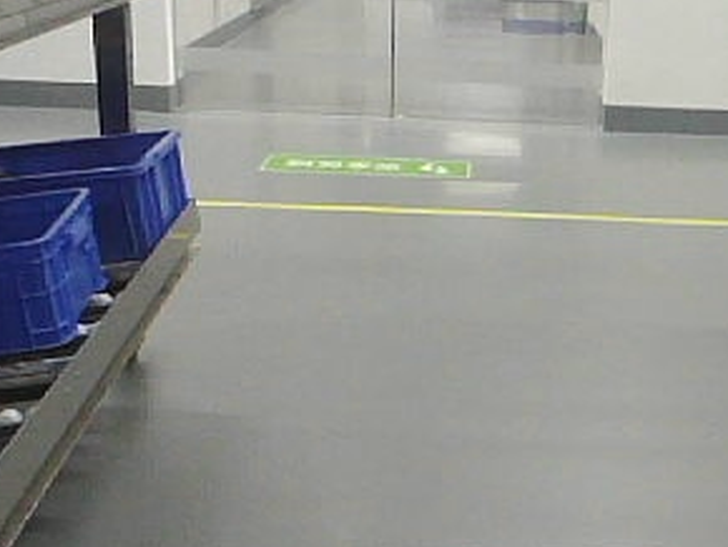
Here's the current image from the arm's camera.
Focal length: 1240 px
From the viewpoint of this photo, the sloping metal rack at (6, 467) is 5 ft away.
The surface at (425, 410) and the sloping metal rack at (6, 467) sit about 4 ft from each other.
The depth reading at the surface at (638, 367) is 9 ft.
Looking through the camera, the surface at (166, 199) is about 8 ft away.
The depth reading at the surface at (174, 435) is 8 ft.
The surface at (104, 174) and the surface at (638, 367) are 4 ft apart.
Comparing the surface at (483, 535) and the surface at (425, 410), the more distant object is the surface at (425, 410).
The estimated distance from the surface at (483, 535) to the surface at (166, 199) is 3 ft.
